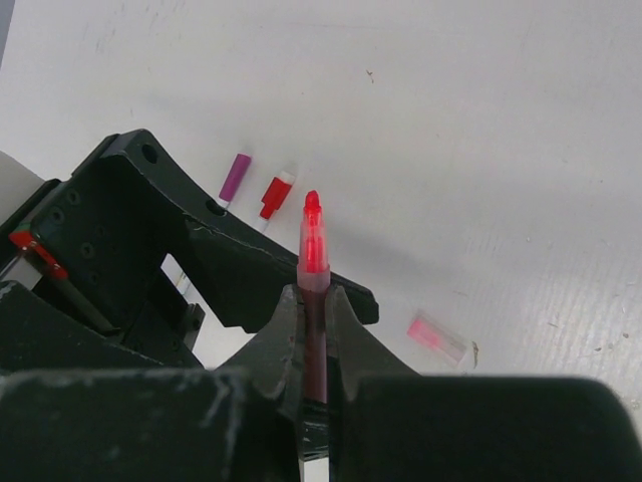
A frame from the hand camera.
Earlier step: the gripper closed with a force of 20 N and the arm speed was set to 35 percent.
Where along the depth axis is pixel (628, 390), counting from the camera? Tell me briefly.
Pixel (628, 390) sits 24.7 centimetres from the camera.
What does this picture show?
It shows black robotic gripper parts around a red-tipped pen or marker, with a few other pen-like items lying on a pale surface.
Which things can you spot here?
I can see black gripper parts, a red-tipped pen or marker, slim items with purple and red ends, a clear and pink cap-like piece, and a pale surface.
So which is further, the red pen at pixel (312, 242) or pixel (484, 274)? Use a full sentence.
Comparing how far the red pen at pixel (312, 242) and pixel (484, 274) are from the camera, the farther is pixel (484, 274).
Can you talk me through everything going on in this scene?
A black gripper is holding an upright pen or marker with a bright red tip over a pale, slightly marked surface. Another black mechanical arm or gripper reaches in from the left, partly covering two slim items with purple and red ends. A small clear and pink piece that looks like a cap lies on the surface to the right.
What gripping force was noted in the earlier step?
The gripping force noted was 20 N.
